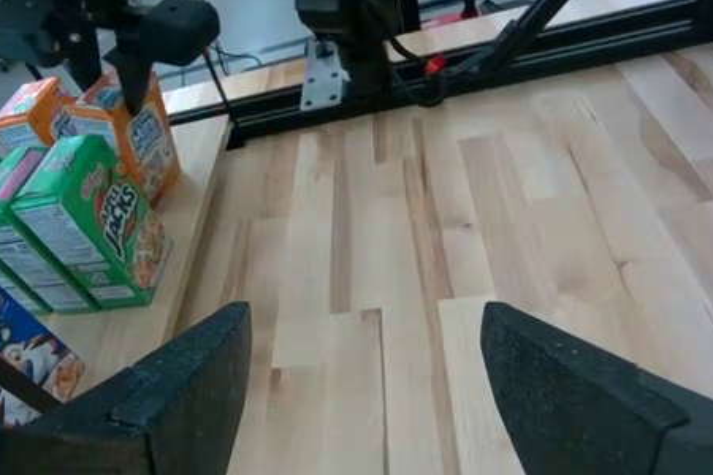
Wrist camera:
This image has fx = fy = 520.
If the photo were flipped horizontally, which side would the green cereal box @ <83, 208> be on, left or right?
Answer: right
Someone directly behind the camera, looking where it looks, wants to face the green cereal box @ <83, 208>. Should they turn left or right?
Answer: left
